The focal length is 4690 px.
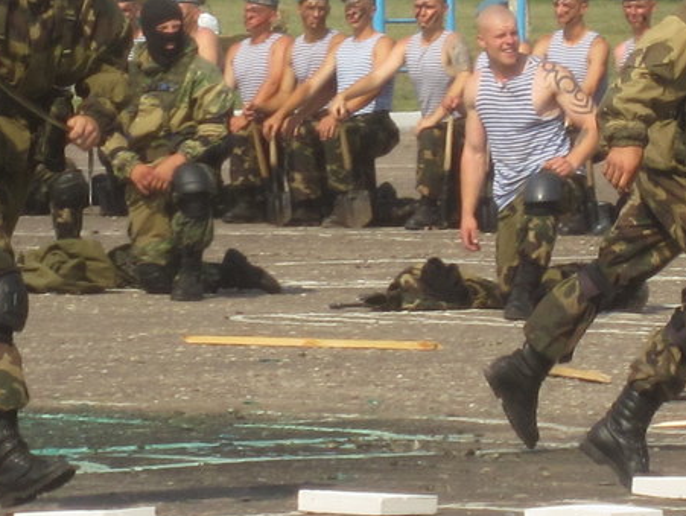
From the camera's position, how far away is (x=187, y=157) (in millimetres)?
25429

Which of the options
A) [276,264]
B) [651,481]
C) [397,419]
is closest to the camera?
[651,481]

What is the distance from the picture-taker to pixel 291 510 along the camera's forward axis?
1338cm

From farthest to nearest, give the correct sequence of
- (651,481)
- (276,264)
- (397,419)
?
1. (276,264)
2. (397,419)
3. (651,481)

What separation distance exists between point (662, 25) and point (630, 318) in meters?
8.64

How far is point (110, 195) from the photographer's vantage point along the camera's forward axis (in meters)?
33.6

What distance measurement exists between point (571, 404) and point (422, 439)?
1930 millimetres

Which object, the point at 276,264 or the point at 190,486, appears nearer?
the point at 190,486

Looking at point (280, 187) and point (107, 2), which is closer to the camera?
point (107, 2)

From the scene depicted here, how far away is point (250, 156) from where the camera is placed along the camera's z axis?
33.4 metres

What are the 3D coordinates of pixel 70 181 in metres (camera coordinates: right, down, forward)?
(-1.61, -0.45, 27.78)

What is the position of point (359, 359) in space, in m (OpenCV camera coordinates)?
(0.07, 0.44, 20.14)

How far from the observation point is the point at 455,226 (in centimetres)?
3218

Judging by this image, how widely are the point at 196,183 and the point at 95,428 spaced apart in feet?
27.3

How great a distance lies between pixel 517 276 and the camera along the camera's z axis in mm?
22709

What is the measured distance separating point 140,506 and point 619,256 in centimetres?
227

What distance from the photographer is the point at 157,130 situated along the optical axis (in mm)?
25629

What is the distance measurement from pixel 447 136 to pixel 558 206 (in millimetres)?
9552

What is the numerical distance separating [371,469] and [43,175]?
56.5 inches

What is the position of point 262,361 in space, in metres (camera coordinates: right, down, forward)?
(-0.35, 0.44, 20.13)

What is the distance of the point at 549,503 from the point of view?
1382cm

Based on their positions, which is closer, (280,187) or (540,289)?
(540,289)

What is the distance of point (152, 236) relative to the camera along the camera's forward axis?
2520 cm
